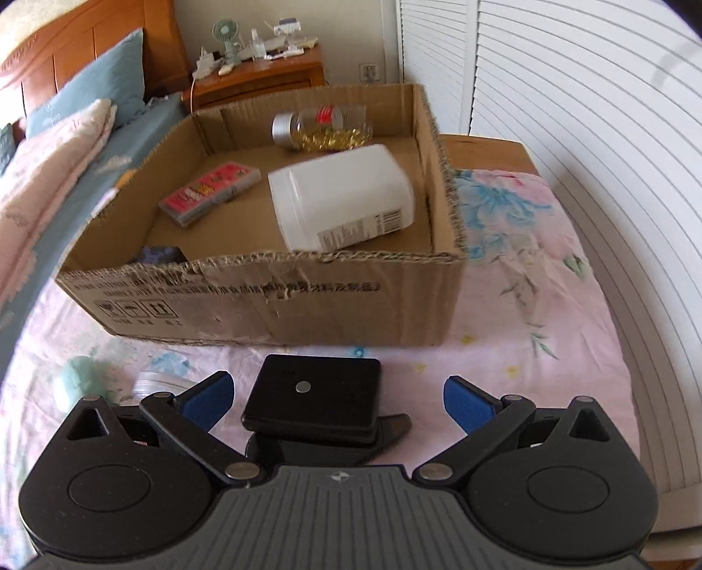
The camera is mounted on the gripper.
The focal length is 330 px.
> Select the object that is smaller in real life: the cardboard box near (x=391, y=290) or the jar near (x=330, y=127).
jar
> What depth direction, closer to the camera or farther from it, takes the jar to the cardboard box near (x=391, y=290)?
closer
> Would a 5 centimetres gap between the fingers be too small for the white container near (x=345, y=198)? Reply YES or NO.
YES
